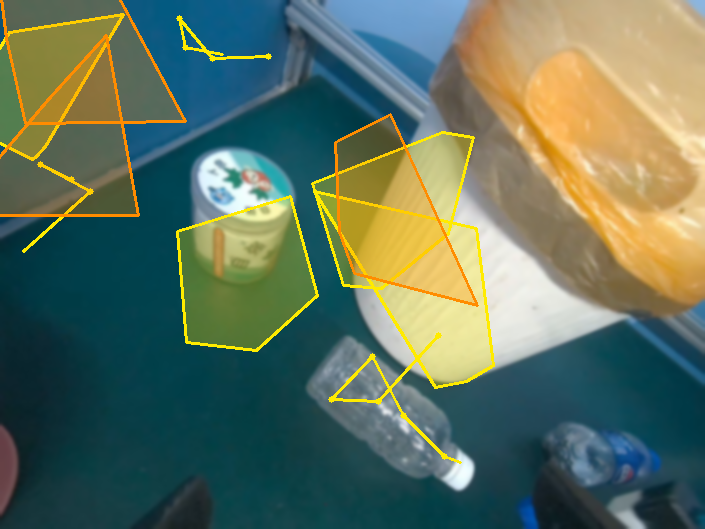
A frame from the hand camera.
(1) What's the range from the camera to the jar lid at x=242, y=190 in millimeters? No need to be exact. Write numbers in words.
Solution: Two hundred seventy millimetres.
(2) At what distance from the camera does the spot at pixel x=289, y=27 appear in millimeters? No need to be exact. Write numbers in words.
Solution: Five hundred sixteen millimetres.
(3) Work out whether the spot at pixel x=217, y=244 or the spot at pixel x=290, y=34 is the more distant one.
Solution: The spot at pixel x=290, y=34.
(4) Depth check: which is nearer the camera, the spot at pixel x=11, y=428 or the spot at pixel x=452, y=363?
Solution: The spot at pixel x=11, y=428.
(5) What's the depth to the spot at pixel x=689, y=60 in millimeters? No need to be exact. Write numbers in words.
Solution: One hundred twenty-two millimetres.
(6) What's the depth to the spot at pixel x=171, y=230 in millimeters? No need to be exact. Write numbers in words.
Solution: Three hundred twenty-five millimetres.
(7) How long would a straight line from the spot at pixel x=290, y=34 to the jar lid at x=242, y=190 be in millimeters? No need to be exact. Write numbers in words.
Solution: Three hundred sixty-nine millimetres.
